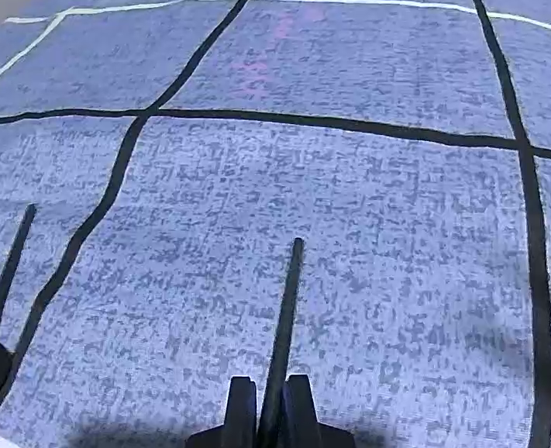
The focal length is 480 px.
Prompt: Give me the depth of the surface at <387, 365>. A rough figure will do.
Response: 123mm

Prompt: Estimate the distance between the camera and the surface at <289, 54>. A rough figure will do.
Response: 242mm

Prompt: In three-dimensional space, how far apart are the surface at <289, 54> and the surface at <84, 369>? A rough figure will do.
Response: 185mm

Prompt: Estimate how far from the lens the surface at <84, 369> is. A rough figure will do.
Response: 132mm

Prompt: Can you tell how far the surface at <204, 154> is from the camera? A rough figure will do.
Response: 191mm

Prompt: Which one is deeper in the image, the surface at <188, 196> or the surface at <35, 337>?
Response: the surface at <188, 196>

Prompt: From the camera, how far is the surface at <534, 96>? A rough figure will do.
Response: 198mm

